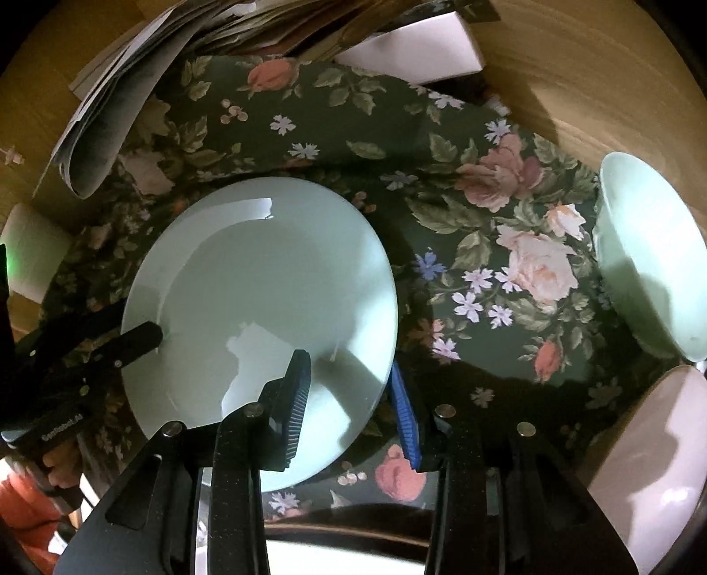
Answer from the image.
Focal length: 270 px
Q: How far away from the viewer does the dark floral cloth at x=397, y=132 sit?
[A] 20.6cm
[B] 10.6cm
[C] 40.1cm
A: [B] 10.6cm
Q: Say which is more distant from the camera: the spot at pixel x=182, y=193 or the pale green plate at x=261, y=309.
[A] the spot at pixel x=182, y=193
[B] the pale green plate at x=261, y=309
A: [A] the spot at pixel x=182, y=193
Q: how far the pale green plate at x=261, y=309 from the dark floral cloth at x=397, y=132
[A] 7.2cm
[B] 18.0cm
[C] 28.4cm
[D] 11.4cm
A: [D] 11.4cm
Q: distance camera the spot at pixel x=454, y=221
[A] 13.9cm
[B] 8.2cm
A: [A] 13.9cm
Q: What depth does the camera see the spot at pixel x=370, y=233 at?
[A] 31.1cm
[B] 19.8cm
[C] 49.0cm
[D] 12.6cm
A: [D] 12.6cm
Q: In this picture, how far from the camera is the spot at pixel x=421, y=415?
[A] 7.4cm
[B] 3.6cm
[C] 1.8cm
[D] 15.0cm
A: [A] 7.4cm
